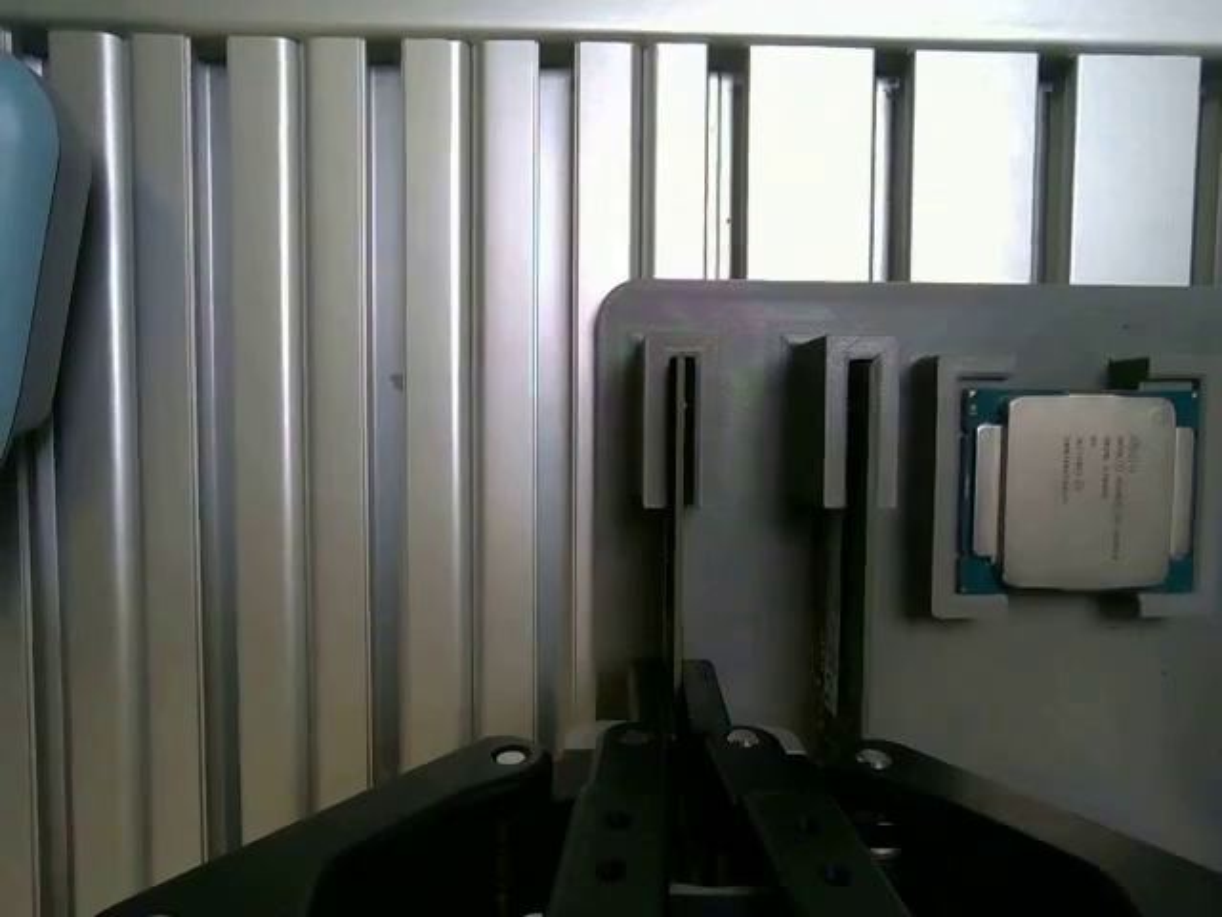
the processor chip physical width (cm)	3.8
camera-to-grey holder block distance (cm)	17.4
